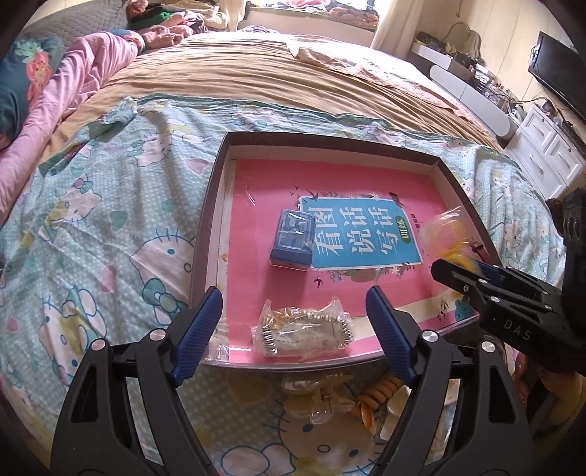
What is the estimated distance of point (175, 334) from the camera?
0.234 feet

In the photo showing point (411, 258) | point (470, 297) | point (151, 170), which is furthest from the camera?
point (151, 170)

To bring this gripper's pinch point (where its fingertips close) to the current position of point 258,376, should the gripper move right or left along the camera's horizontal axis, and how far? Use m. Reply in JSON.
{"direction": "left", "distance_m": 0.024}

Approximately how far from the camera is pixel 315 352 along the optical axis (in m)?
0.13

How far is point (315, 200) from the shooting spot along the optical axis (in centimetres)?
23.1

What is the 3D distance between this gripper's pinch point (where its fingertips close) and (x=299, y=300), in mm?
42

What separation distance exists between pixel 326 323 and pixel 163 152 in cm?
27.5

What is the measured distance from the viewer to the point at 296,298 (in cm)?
16.9

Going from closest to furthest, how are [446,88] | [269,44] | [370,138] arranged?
[370,138]
[269,44]
[446,88]

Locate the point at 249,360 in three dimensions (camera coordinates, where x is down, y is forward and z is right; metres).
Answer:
(0.083, 0.130, -0.028)

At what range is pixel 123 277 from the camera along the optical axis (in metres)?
0.15

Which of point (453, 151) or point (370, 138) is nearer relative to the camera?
point (370, 138)

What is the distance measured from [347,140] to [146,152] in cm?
26.9

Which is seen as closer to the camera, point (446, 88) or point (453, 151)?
point (453, 151)

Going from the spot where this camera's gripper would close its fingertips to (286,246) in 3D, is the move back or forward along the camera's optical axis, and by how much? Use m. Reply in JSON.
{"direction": "forward", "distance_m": 0.034}

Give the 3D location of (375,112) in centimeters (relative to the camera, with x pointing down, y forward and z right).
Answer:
(-25.7, 40.5, 17.5)

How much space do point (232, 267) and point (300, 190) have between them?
0.11m

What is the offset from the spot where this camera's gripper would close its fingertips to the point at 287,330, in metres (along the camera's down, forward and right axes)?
(0.025, 0.002, -0.003)

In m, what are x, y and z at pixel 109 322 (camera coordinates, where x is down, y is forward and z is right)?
(0.071, 0.128, -0.149)

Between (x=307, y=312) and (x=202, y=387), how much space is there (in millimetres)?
92

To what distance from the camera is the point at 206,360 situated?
0.341 ft

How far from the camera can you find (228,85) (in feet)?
1.33

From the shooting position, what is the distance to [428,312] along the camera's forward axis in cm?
17.3

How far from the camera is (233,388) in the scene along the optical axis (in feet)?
0.41

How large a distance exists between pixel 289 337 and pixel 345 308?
0.06 meters

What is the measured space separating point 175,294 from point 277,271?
85mm
